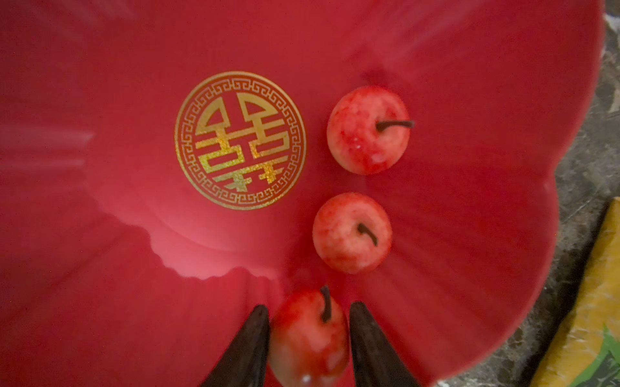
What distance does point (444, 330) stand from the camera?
90 millimetres

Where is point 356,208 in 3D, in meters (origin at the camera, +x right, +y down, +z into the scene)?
(0.019, 0.006, 0.089)

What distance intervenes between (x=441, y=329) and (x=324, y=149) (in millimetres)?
90

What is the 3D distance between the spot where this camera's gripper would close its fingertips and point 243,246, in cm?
4.5

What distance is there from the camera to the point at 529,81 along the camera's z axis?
8.3 cm

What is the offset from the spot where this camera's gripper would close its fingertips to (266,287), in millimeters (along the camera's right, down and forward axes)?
(-23, -4, 19)

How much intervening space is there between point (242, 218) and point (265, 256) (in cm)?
2.3

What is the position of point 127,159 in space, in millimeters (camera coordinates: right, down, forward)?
(-80, -13, 96)

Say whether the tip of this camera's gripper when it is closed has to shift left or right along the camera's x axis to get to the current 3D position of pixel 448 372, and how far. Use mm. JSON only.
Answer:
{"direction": "right", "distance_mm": 54}

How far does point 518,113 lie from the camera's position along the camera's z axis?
86 mm

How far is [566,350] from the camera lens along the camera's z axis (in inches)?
6.18

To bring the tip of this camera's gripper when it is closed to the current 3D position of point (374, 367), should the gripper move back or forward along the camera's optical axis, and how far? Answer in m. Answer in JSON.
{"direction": "back", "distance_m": 0.032}

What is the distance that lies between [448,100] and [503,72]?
0.02 m

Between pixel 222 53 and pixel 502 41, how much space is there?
0.12 meters

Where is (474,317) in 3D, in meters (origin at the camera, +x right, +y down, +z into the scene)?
(0.068, 0.048, 0.089)

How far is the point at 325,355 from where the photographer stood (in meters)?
0.08

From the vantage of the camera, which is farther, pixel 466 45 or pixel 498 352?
pixel 498 352

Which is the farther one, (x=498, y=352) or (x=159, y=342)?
(x=498, y=352)

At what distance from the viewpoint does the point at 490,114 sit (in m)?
0.09

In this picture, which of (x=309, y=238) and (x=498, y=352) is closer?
(x=309, y=238)

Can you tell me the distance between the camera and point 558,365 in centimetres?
15.8

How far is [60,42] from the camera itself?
8.1 centimetres

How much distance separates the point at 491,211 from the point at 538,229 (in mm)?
15

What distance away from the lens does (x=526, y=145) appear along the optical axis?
84 millimetres

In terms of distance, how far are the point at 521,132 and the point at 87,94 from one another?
17.4 centimetres
